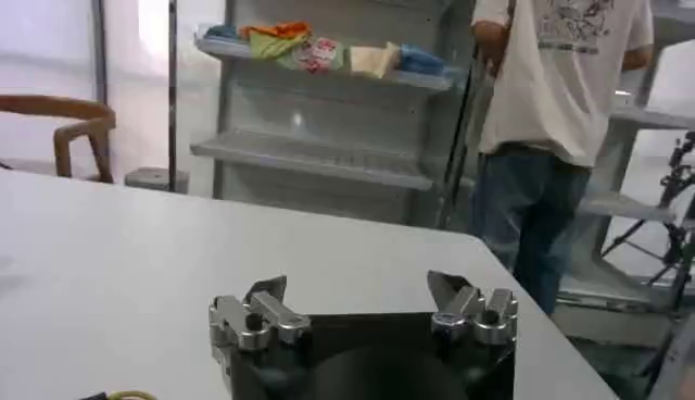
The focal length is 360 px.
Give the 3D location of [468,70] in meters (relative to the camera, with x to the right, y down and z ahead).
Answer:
(0.371, -0.434, 1.138)

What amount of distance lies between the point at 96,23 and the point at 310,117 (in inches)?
45.41

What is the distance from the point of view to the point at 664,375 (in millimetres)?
1272

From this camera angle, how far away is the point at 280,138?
1611mm

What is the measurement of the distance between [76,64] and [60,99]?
0.885ft

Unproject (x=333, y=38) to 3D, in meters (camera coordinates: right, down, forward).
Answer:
(-0.077, -0.725, 1.546)

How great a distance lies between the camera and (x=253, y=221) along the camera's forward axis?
0.57 metres

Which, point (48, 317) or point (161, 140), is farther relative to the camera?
point (161, 140)

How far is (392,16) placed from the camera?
4.979 ft

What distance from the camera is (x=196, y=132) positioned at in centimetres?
134.6

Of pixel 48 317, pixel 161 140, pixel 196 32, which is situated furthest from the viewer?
pixel 161 140

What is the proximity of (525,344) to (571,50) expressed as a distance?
73.6 centimetres

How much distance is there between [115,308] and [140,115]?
73.09 inches

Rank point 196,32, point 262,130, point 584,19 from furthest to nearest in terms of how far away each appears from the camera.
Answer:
point 262,130 → point 196,32 → point 584,19

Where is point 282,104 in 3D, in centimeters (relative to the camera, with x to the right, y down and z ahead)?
(-30.8, -45.5, 160.8)

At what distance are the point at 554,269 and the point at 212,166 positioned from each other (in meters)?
1.39

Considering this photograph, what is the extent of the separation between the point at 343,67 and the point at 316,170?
0.36m

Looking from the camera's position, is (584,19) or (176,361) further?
(584,19)

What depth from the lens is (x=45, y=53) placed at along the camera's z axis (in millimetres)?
1778

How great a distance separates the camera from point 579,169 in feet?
2.91

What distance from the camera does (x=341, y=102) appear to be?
1.60m

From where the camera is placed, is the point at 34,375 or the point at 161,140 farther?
the point at 161,140

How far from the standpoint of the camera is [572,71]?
819 mm
